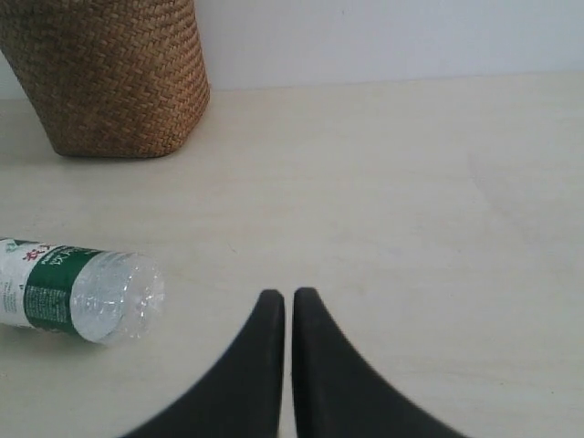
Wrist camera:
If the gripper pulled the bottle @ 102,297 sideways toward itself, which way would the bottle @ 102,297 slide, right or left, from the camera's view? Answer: right
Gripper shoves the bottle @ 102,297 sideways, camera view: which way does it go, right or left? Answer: left
